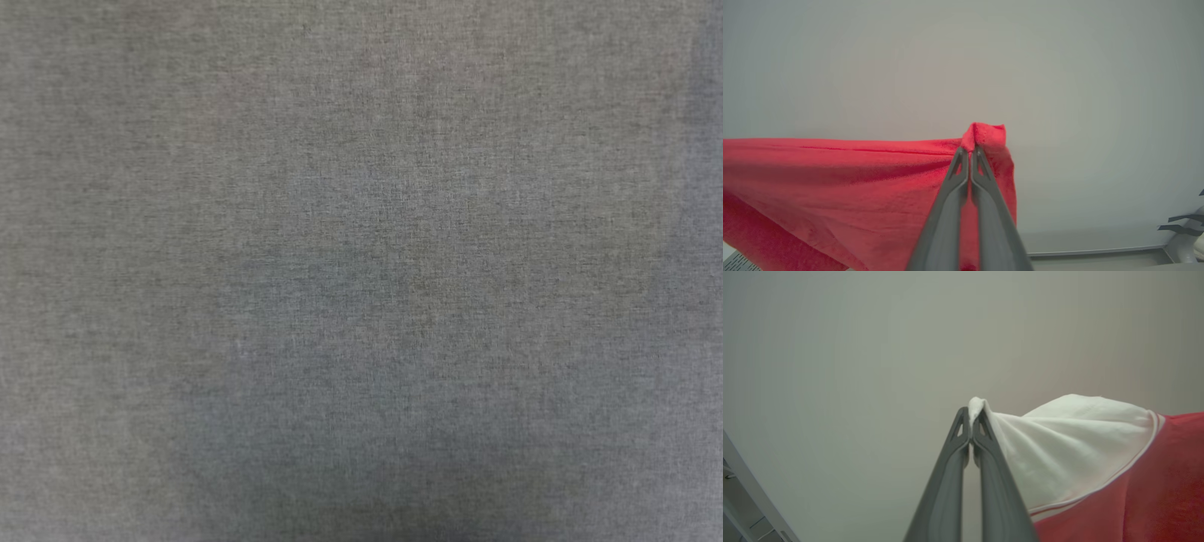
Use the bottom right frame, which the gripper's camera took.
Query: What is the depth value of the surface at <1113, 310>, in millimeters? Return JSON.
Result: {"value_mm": 369}
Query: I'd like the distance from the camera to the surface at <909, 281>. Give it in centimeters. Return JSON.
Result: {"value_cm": 32.9}
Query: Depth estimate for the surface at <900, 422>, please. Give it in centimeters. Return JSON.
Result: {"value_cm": 38.4}
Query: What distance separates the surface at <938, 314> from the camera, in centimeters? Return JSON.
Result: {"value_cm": 33.9}
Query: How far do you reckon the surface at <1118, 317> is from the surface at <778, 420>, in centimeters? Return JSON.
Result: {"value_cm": 73.4}
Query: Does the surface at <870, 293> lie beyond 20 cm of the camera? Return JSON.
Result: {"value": true}
